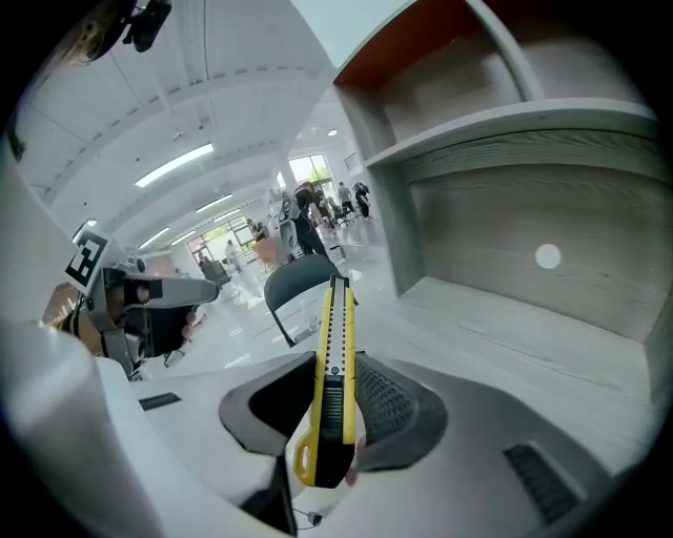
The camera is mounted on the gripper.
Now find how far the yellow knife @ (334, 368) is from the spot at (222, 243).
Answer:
~16.6 ft.
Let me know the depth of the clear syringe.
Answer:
No clear syringe in this image.
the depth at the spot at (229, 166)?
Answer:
~8.4 ft.
